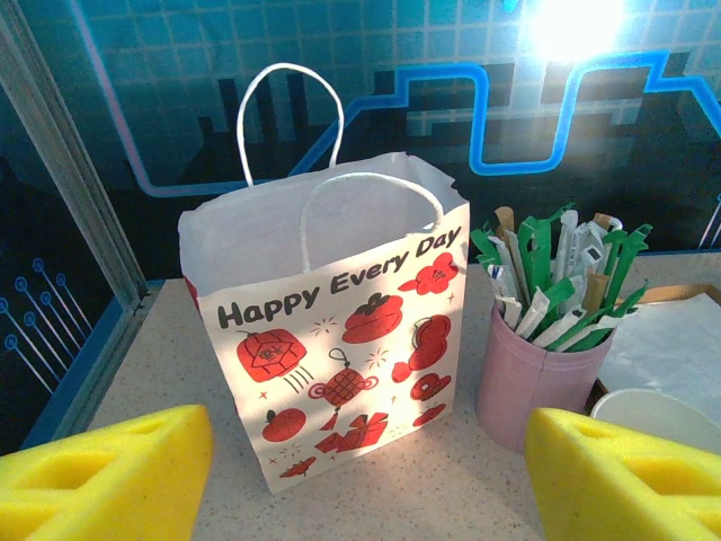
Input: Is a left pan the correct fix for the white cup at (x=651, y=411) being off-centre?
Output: No.
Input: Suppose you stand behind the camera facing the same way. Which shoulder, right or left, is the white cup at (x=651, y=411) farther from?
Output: Left.
